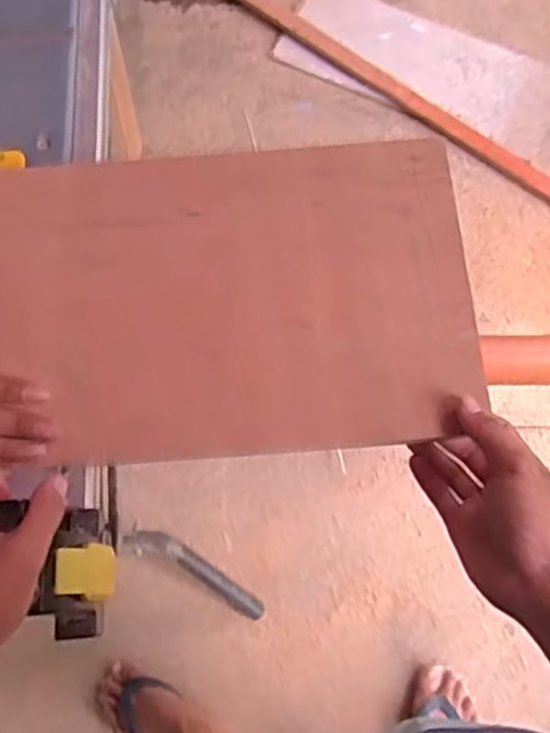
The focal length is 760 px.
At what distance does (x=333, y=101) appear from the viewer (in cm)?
169.9

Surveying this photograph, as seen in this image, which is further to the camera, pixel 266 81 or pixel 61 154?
pixel 266 81

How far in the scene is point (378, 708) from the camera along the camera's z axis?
4.314 ft

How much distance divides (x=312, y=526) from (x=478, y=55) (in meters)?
1.170

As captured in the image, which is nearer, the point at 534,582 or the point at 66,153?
the point at 534,582

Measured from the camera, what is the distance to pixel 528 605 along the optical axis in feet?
1.576

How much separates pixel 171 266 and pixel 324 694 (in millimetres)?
979

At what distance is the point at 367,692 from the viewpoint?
1.322 meters

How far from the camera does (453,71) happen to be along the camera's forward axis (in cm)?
174.7

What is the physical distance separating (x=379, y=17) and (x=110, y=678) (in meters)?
1.524

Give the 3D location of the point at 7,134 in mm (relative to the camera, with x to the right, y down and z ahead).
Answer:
(-238, -207, 666)

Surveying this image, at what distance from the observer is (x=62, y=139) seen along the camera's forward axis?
0.664 m

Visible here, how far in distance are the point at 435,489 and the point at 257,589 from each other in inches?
34.53

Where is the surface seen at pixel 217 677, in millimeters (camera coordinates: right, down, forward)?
(-96, 520, 1322)

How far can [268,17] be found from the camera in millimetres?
1771

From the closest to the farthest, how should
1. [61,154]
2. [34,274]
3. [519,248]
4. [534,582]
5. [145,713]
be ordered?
[534,582]
[34,274]
[61,154]
[145,713]
[519,248]

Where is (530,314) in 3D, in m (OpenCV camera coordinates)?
(0.518, -0.106, 1.532)

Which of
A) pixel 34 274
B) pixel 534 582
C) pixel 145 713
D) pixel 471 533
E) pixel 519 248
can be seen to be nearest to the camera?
pixel 534 582

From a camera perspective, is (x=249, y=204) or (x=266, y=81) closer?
(x=249, y=204)

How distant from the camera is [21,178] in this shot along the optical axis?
2.086ft

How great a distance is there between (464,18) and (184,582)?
1.456m

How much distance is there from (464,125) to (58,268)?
51.48 inches

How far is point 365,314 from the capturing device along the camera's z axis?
56.9 centimetres
